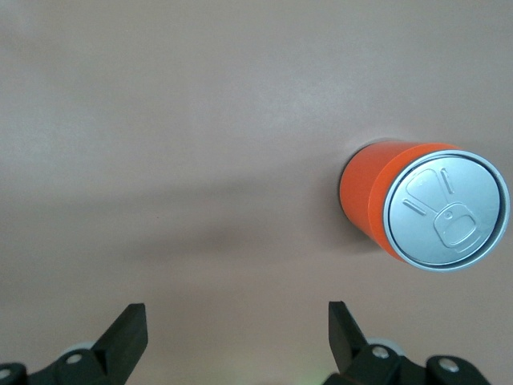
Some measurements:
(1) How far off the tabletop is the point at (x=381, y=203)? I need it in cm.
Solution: 19.4 centimetres
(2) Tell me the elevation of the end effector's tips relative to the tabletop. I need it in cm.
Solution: 44.9 centimetres
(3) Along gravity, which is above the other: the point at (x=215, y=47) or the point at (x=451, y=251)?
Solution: The point at (x=451, y=251)
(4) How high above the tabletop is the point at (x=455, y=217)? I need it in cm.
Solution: 20.4 centimetres
